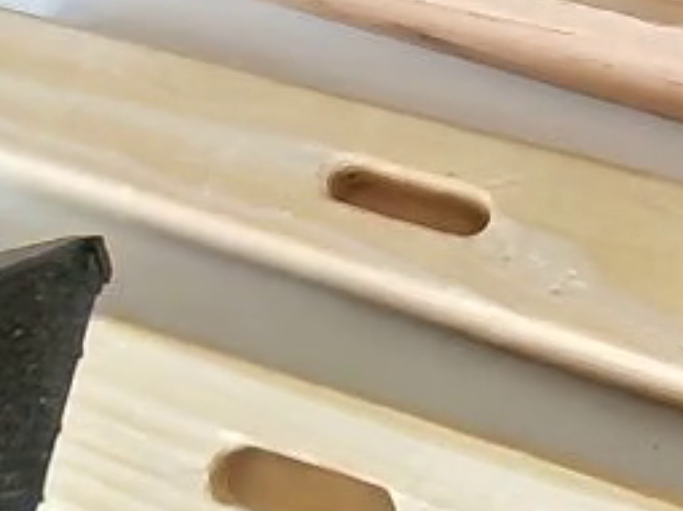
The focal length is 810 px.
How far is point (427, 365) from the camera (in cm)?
14.8
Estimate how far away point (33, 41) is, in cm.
16.9
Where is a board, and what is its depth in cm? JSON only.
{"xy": [550, 255], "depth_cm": 13.4}
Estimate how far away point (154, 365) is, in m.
0.135
